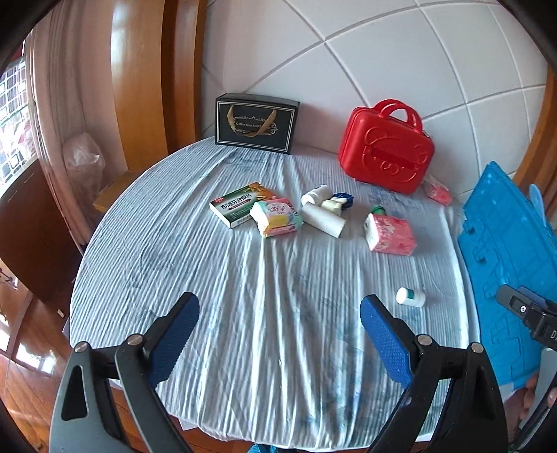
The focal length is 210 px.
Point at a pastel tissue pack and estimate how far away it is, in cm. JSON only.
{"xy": [279, 216], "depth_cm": 42.9}
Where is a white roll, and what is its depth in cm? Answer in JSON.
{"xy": [323, 219], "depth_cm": 45.9}
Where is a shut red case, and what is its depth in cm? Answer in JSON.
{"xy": [386, 150], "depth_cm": 54.6}
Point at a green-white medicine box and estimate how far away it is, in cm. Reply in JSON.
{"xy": [232, 209], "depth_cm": 46.5}
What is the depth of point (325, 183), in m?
0.624
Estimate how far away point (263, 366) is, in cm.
27.8
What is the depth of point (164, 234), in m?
0.419
